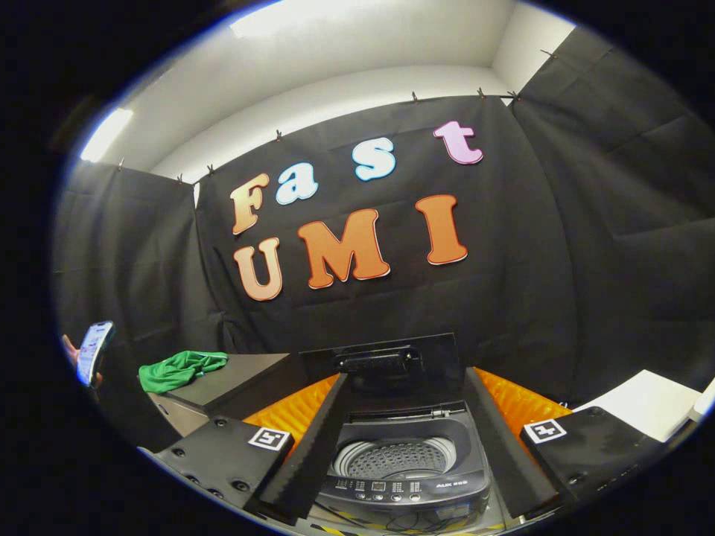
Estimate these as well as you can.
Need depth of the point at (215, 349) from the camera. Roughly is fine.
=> 1.18 m.
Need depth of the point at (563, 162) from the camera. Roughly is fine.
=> 0.69 m.
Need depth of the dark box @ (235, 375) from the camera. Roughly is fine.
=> 0.46 m.
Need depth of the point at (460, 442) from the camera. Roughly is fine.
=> 0.36 m.
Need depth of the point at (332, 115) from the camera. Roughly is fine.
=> 1.17 m.
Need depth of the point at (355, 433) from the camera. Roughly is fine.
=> 0.51 m.
